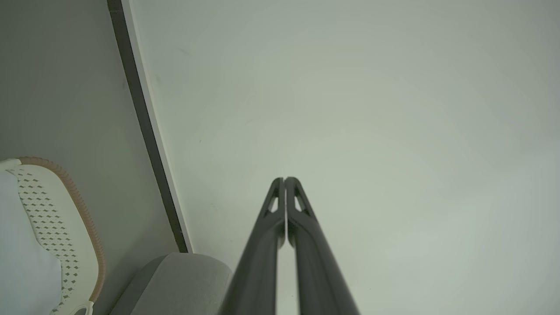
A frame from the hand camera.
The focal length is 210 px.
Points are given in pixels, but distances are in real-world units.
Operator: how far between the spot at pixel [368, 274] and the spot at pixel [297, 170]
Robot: It comes to 26in.
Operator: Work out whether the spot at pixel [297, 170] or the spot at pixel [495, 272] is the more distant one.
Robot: The spot at pixel [495, 272] is the more distant one.
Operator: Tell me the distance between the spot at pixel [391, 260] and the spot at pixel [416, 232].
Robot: I'd say 7in.
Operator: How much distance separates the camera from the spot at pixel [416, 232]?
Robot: The camera is 35in from the spot at pixel [416, 232].
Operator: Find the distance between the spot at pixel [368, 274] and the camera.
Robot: The depth is 40in.
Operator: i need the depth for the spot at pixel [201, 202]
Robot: Somewhere near 34in.
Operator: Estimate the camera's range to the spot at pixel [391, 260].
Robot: 38in.
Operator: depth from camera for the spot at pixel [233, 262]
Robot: Looks like 40in.
